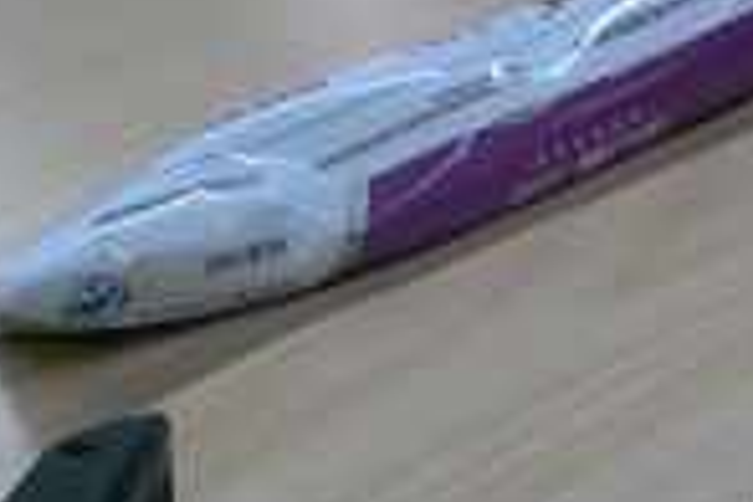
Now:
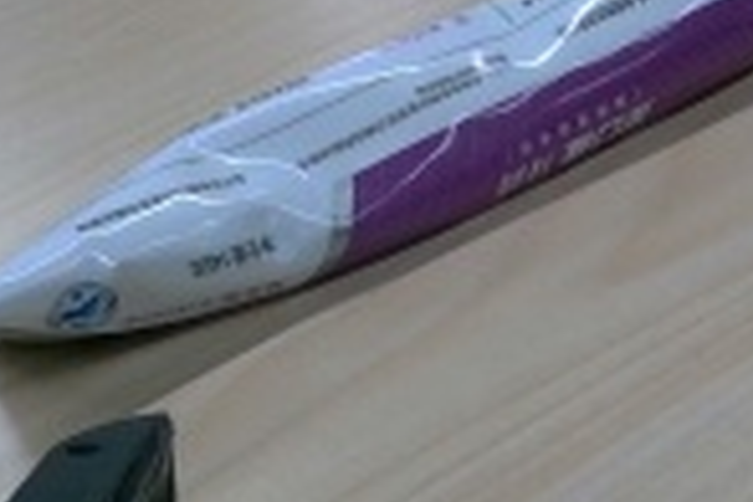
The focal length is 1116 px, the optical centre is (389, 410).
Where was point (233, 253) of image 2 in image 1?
[247, 252]
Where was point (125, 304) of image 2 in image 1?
[138, 299]
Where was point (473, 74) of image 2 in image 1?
[491, 83]
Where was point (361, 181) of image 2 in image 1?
[376, 186]
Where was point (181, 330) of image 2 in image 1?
[191, 327]
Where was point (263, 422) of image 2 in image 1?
[273, 421]
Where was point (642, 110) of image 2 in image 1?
[656, 125]
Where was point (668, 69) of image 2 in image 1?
[682, 85]
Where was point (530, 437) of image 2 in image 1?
[540, 445]
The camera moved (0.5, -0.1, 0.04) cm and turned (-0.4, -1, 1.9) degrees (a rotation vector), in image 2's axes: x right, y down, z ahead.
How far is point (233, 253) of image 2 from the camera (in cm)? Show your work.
In image 1: (247, 252)
Lens distortion: small
Without the rotation = (247, 252) rotated by (0.4, 1, -1.9) degrees = (261, 249)
Shift in x = 261 - 233 = 28 px
Pixels from centre = 261 - 389 = -128 px
Depth = (focal length · move right - pixels from centre · move ahead) / shift = (1116 · 0.5 - (-128) · 0.04) / 28 = (558 - (-5.12)) / 28 = 563.12 / 28 = 20.1 cm
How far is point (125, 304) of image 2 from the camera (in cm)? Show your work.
In image 1: (138, 299)
Lens distortion: small
Without the rotation = (138, 299) rotated by (0.4, 1, -1.9) degrees = (155, 300)
Shift in x = 155 - 125 = 30 px
Pixels from centre = 155 - 389 = -234 px
Depth = (focal length · move right - pixels from centre · move ahead) / shift = (1116 · 0.5 - (-234) · 0.04) / 30 = (558 - (-9.36)) / 30 = 567.36 / 30 = 18.9 cm
